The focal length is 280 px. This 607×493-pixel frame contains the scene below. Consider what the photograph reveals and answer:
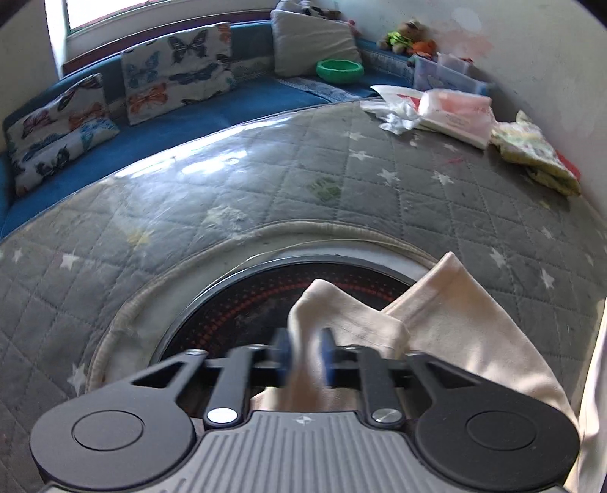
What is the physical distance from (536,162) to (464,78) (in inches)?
46.84

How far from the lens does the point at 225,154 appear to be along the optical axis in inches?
11.66

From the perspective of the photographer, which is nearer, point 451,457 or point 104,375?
point 451,457

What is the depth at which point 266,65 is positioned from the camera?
140.4 centimetres

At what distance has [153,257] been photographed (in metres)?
0.207

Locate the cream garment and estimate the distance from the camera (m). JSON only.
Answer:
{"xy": [455, 326], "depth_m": 0.180}

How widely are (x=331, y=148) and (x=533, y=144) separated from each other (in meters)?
0.395

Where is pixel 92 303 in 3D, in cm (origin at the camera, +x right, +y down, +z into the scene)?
(-16.9, 2.7, 17.7)

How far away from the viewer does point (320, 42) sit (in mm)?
1364

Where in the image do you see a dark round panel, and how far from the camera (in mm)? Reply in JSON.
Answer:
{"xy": [242, 303], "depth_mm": 191}

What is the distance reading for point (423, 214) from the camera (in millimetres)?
251

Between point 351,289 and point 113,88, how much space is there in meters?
1.598

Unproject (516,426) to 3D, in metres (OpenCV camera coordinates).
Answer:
(0.051, 0.038, 0.046)

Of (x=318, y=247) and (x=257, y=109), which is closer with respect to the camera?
(x=318, y=247)

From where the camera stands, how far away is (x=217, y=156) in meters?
0.293

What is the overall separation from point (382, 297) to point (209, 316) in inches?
4.81

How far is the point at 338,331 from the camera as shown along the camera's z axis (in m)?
0.166

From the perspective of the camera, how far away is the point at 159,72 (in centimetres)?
103.8

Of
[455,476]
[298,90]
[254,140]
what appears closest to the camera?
[455,476]
